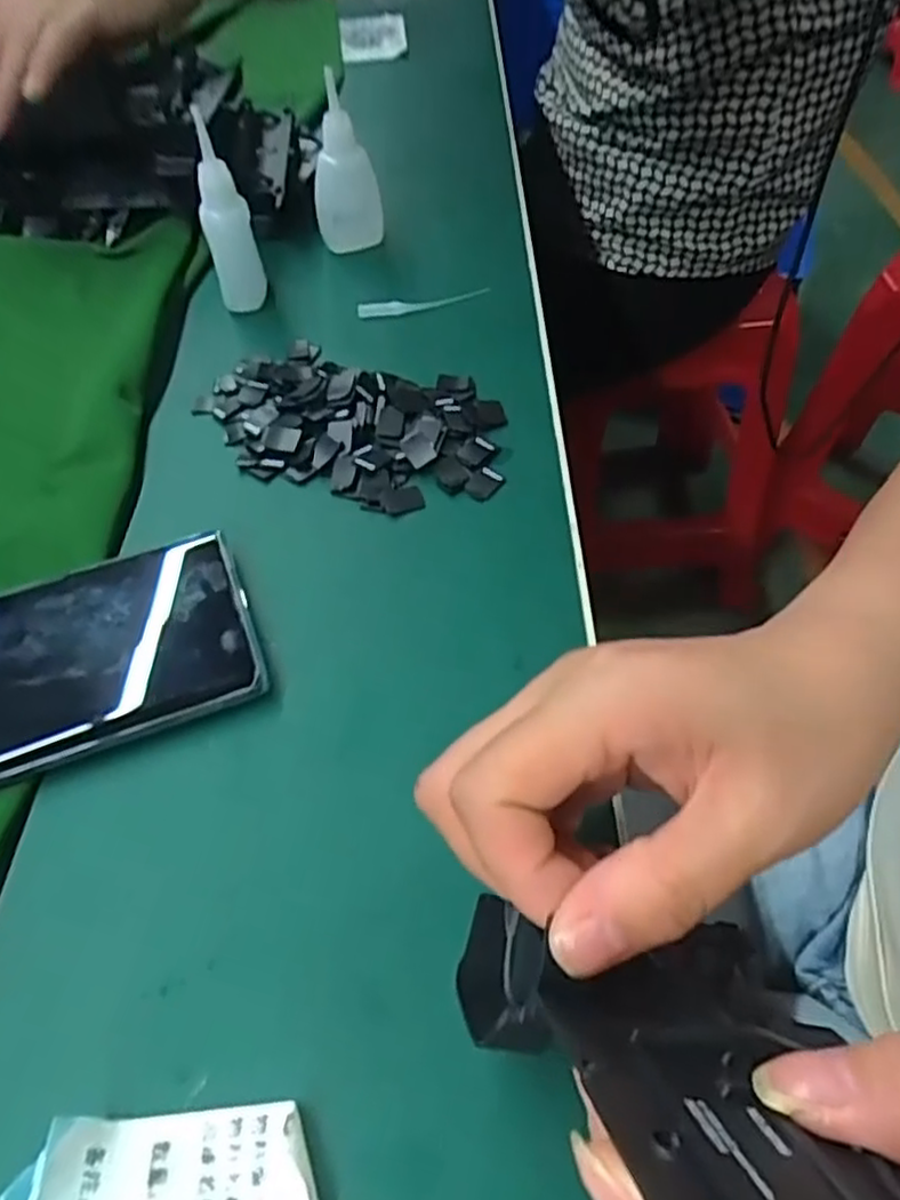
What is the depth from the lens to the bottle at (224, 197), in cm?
37.0
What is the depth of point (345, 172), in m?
0.387
